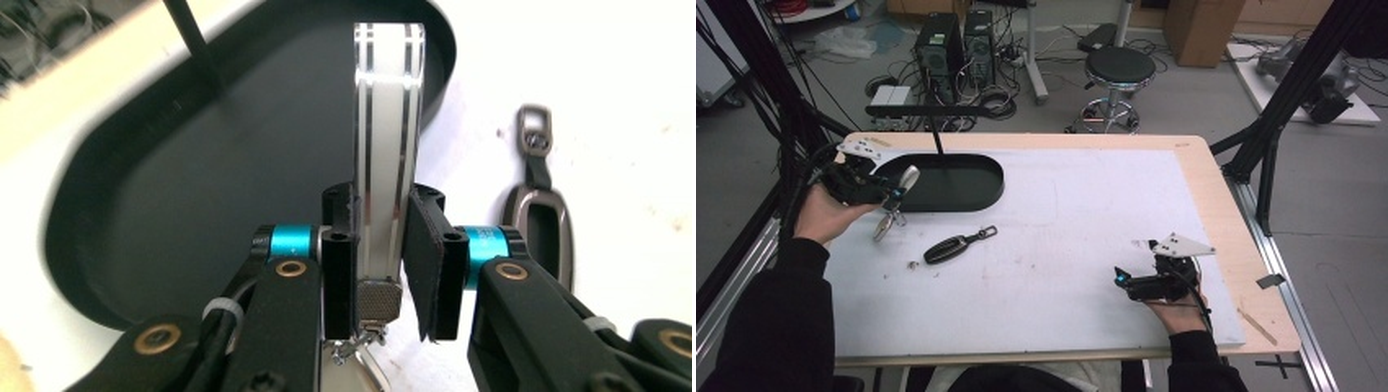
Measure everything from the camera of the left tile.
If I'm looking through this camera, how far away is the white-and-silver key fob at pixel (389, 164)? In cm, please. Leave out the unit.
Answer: 8.7
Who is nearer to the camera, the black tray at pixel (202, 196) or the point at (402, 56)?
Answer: point at (402, 56)
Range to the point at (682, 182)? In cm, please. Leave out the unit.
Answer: 23.0
